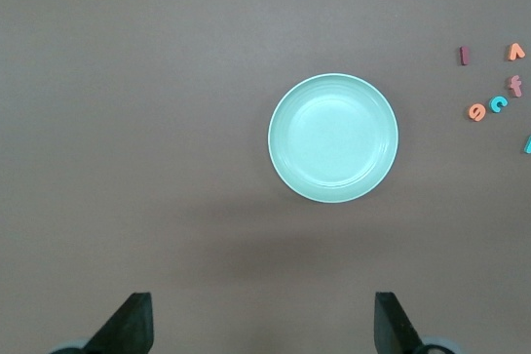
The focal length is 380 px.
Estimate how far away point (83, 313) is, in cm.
63.9
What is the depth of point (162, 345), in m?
0.648
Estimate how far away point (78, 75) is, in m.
0.583
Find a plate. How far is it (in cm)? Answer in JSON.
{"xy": [334, 128], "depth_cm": 58.8}
